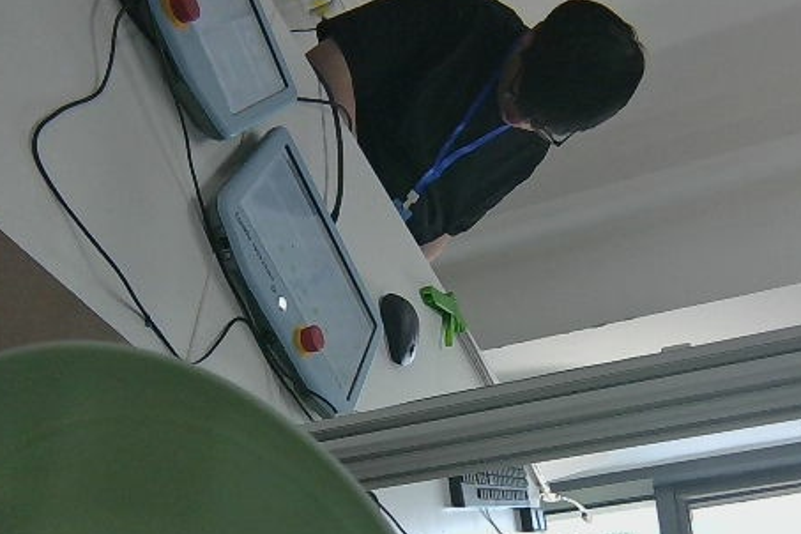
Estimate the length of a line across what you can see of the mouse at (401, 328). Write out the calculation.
True size ≈ 10.4 cm
Opposite edges: (395, 294), (408, 363)
Size in pixels = √((408 - 395)² + (363 - 294)²) = 70 px
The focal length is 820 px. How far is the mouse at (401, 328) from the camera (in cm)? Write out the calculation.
Depth = focal length · true size / size in pixels = 820 · 10.4 / 70 = 121.8 cm
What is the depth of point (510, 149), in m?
1.58
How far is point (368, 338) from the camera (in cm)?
105.7
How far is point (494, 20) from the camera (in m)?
1.42
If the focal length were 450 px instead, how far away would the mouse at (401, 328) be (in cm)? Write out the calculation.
Depth = focal length · true size / size in pixels = 450 · 10.4 / 70 = 66.9 cm
